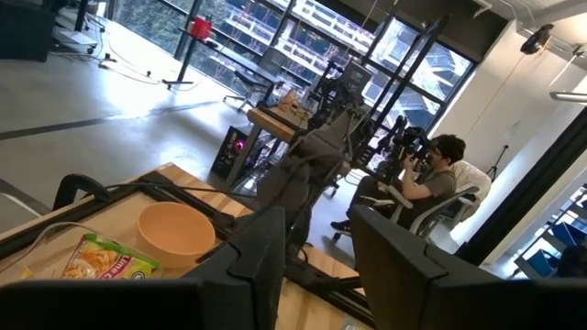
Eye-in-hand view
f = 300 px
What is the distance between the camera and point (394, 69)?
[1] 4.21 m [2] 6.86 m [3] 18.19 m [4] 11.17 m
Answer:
1
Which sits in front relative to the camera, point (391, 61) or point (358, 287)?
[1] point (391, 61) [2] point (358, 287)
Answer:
2
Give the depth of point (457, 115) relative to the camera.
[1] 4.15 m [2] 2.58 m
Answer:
1
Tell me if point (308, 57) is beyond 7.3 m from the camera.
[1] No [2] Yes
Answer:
1
